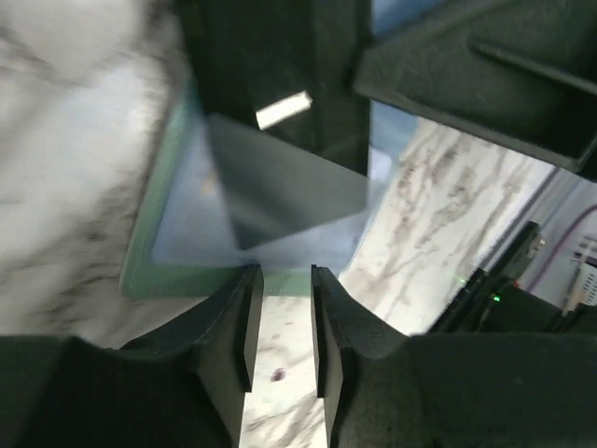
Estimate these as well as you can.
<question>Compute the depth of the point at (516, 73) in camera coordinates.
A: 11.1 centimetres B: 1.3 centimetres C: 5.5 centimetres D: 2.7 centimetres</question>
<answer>A</answer>
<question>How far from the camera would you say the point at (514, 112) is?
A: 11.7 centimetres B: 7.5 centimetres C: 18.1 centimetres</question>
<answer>A</answer>
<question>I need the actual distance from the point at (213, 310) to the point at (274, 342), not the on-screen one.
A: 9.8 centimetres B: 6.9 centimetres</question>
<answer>A</answer>
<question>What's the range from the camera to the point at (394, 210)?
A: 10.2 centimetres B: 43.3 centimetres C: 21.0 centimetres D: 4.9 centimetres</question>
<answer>C</answer>
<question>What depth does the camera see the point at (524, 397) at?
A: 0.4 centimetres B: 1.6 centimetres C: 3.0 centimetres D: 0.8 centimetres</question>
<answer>C</answer>
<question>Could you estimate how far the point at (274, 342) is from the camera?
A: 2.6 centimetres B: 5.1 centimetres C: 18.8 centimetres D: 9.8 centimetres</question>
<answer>C</answer>
